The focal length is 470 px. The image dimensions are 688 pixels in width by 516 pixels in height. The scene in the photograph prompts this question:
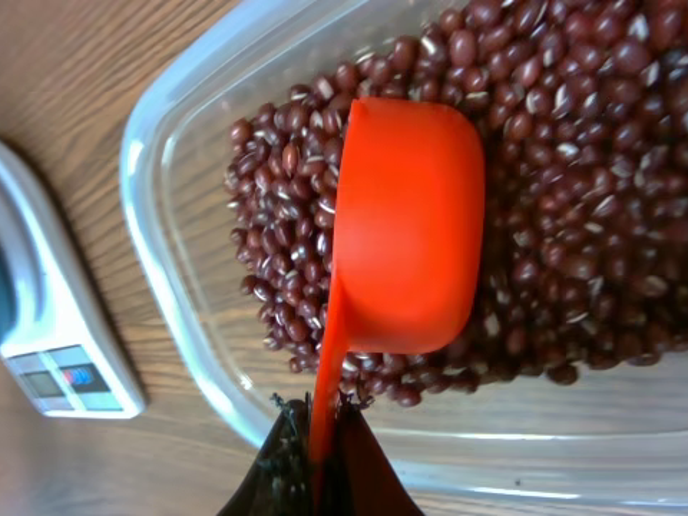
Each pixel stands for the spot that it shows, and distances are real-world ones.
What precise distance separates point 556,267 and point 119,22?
0.730ft

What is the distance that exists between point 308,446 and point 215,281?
180 mm

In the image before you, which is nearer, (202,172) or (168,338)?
(202,172)

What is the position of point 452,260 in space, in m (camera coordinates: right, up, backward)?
(0.022, 0.000, -0.096)

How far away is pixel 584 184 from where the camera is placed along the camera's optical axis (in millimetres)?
106

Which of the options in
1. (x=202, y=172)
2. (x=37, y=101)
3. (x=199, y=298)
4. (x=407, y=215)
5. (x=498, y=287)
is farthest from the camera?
(x=37, y=101)

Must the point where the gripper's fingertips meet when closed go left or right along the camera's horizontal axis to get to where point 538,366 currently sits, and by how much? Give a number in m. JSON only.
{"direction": "right", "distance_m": 0.051}

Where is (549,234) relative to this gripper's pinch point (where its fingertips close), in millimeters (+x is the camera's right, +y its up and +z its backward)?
(52, 40, -18)

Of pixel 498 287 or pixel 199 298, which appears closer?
pixel 498 287

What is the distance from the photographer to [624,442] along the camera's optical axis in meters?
0.158

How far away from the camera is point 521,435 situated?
0.178 m

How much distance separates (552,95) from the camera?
0.105 meters

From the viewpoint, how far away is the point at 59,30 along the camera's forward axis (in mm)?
242

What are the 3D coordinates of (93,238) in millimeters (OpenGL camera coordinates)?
(-158, 12, -289)

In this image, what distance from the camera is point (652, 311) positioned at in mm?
103

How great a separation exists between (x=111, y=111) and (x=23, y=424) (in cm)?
40.3

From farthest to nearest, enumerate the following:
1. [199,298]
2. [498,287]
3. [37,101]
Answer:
[37,101], [199,298], [498,287]

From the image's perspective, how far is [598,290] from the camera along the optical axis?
0.110 metres

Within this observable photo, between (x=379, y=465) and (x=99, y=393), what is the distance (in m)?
0.313

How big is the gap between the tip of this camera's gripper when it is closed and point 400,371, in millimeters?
37

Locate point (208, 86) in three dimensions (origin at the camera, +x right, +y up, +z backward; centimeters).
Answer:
(-3.4, 4.3, -11.5)

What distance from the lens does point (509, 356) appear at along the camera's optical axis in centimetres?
12.0

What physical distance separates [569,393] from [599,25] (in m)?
0.119

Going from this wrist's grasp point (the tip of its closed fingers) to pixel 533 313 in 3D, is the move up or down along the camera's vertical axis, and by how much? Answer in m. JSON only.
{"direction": "up", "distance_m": 0.021}

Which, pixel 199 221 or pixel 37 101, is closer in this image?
pixel 199 221

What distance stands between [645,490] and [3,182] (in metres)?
0.353

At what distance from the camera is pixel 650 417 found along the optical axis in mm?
152
